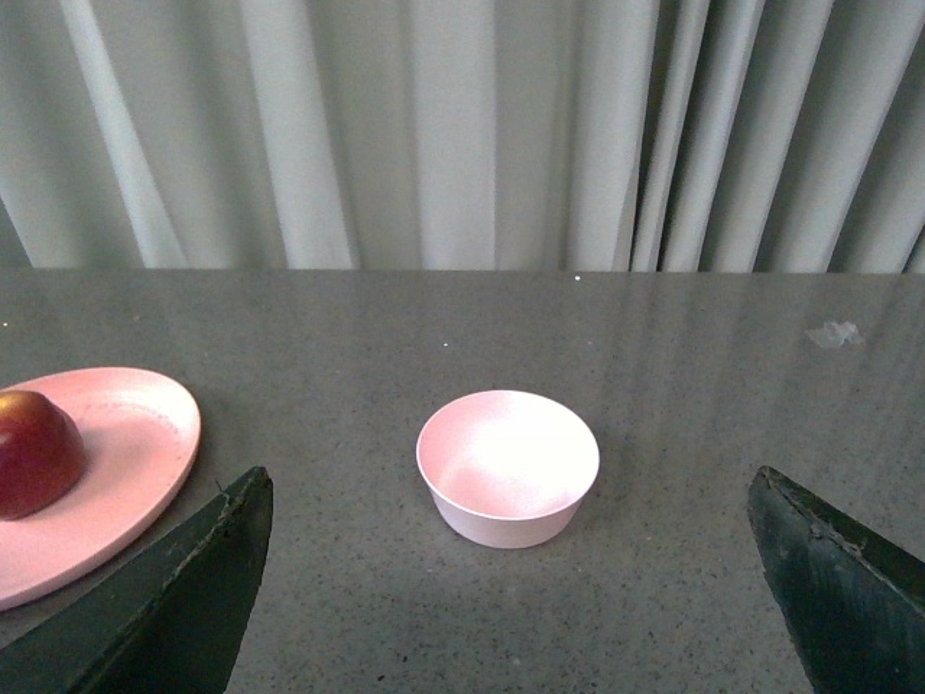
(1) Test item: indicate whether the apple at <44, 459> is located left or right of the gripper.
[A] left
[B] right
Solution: A
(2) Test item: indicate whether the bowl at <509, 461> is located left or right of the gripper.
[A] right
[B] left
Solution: A
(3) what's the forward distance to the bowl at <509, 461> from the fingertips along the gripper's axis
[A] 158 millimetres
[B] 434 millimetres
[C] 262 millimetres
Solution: C
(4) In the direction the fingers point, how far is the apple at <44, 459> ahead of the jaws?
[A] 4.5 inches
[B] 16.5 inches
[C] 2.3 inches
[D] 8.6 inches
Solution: D
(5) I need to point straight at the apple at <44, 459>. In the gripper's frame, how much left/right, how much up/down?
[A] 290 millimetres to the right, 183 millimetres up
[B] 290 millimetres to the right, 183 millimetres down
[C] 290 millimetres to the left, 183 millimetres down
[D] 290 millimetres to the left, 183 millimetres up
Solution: C
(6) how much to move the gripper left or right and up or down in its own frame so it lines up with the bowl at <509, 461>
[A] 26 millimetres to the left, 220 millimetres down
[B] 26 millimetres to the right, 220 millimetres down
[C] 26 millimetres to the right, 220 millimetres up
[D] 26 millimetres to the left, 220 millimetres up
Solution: B
